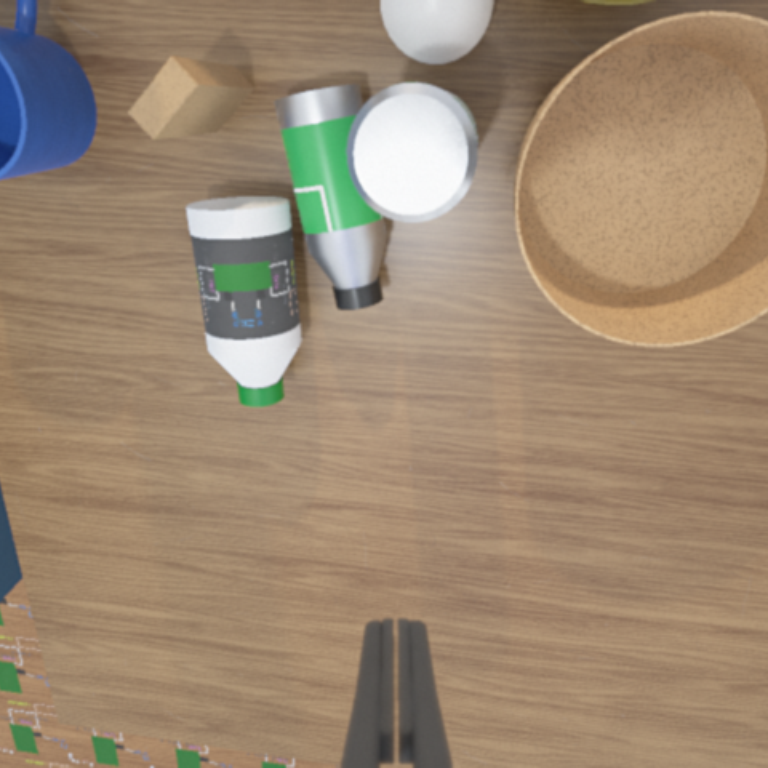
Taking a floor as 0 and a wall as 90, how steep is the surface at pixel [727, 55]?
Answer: 85°
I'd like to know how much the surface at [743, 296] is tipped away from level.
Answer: 88°
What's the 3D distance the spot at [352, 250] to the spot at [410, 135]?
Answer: 116mm
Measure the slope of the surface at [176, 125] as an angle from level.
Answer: 90°
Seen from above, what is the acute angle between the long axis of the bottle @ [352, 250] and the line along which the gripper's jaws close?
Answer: 80°
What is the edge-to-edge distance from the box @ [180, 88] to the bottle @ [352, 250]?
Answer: 20mm
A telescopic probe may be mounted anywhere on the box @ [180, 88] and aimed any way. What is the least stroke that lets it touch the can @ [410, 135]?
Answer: 82mm
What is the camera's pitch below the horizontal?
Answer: 65°
